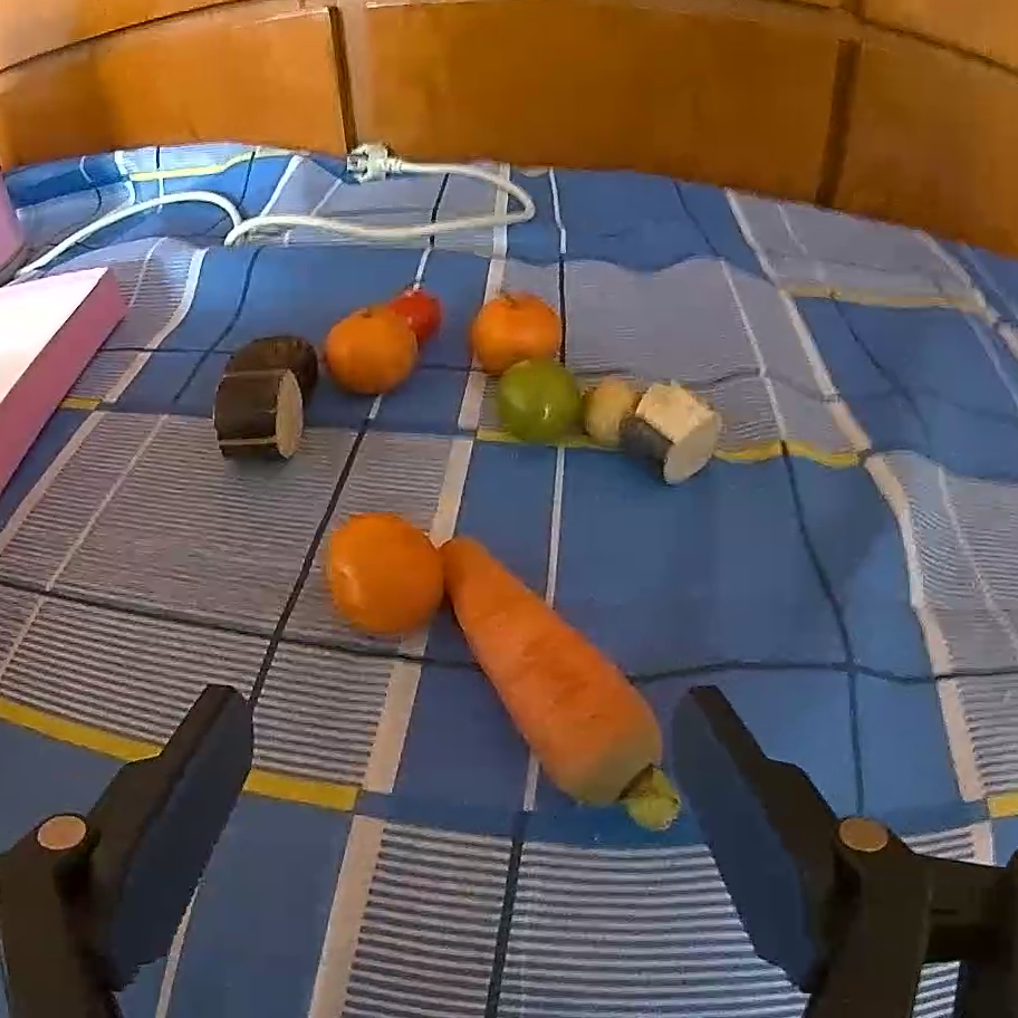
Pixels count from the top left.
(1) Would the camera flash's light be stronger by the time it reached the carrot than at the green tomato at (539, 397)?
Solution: yes
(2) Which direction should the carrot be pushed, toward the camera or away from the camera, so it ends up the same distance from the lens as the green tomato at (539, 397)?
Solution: away from the camera
